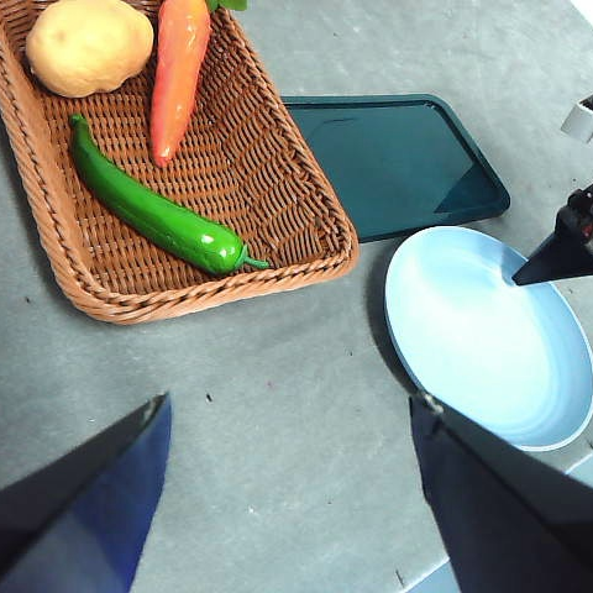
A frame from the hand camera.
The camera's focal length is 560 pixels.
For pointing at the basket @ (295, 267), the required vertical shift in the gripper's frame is down.
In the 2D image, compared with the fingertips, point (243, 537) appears lower.
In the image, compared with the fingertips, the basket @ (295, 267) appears higher.
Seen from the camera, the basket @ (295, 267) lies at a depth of 34.2 centimetres.
